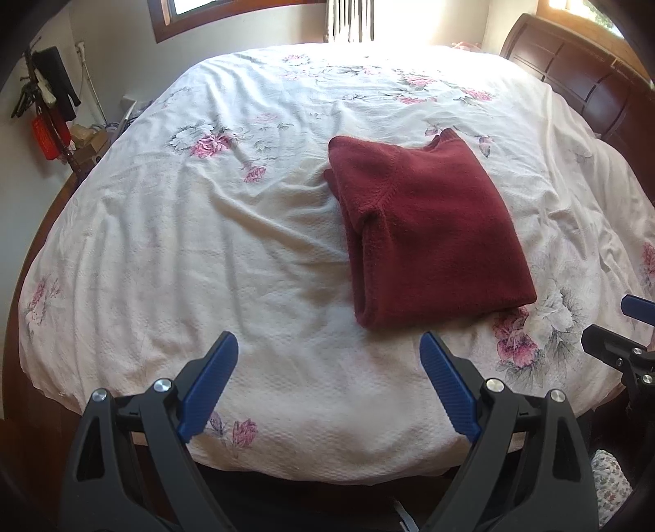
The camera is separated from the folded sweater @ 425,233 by 0.257 m.
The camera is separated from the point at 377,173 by 0.276 m.
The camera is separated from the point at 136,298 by 0.265 m.
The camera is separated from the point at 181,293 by 0.272 m.
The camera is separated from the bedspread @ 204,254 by 0.303 m.
